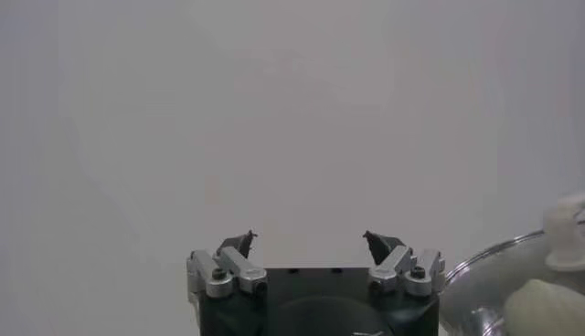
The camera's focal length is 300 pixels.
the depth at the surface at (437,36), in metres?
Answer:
about 0.442 metres
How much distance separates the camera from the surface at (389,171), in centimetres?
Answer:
about 43.3 centimetres
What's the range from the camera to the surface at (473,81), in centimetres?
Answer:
about 44.3 centimetres
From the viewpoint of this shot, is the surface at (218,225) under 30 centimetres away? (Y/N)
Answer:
N
